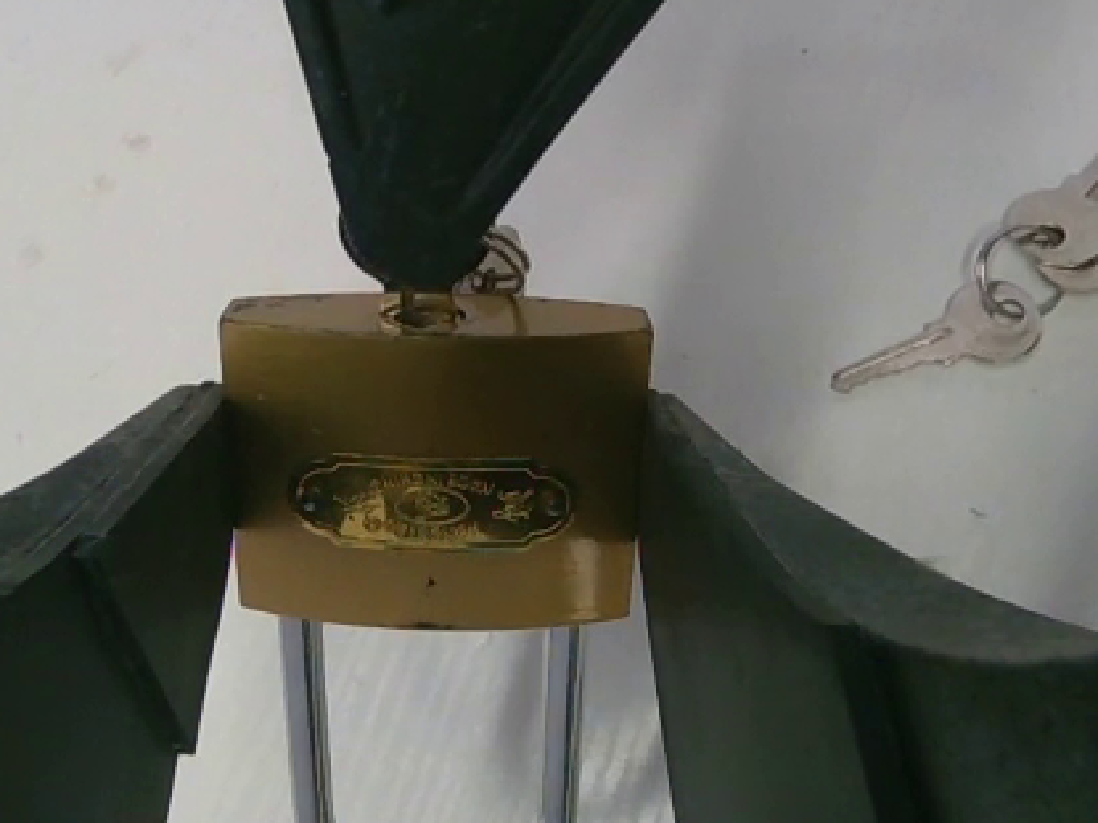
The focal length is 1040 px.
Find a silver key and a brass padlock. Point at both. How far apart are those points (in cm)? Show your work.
Silver key: pixel (1072, 205), depth ≈ 21.7 cm
Brass padlock: pixel (437, 448), depth ≈ 13.4 cm
Gap in the image plane ≈ 13.7 cm
Depth gap = 21.7 - 13.4 = 8.3 cm
Distance = sqrt(gap in the image plane^2 + depth gap^2) = sqrt(13.7^2 + 8.3^2) = 16.0 cm
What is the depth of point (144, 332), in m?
0.292
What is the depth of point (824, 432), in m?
0.224
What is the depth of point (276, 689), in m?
0.250
